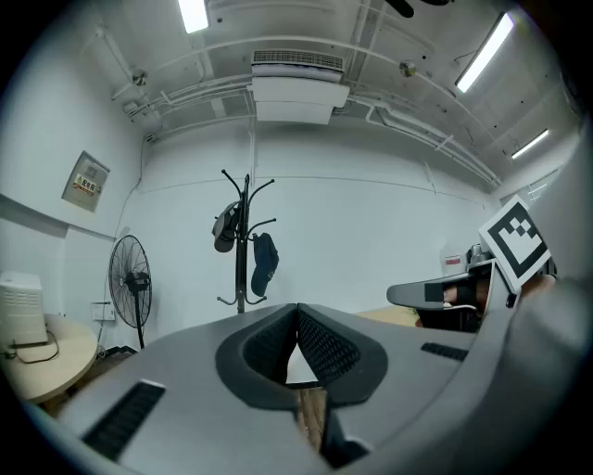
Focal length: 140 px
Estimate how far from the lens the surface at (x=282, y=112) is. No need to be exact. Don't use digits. four feet
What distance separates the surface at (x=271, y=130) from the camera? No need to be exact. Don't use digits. five feet
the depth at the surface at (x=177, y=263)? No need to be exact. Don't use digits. four feet
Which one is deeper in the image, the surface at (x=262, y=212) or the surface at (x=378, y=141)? the surface at (x=378, y=141)
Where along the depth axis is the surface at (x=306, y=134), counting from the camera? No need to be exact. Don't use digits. five feet
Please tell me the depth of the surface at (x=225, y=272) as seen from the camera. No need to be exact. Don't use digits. four feet
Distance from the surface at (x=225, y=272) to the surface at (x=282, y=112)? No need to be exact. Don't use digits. six feet
